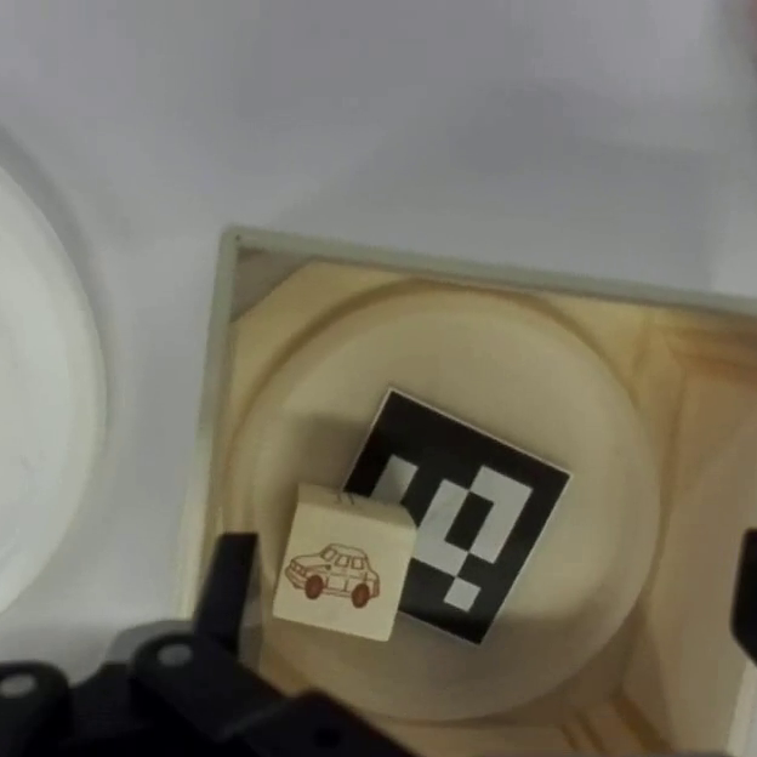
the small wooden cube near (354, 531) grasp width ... 2.9 centimetres
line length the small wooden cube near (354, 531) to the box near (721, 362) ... 9.4 centimetres
